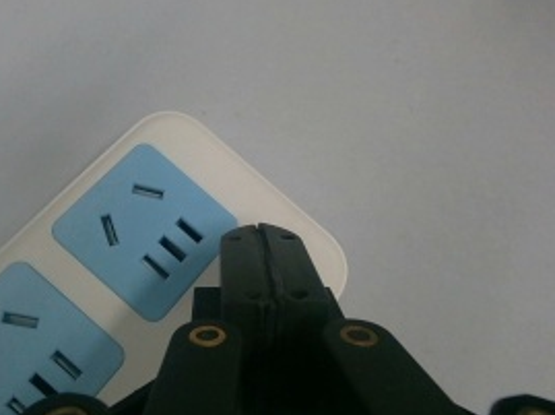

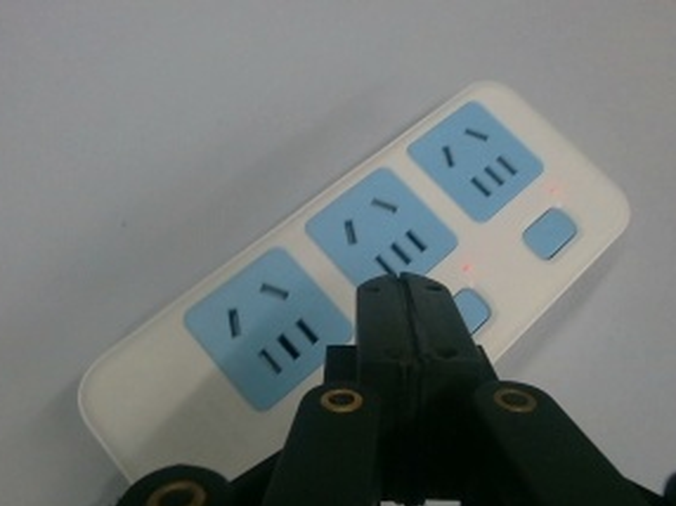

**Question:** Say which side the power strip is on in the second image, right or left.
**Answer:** Right.

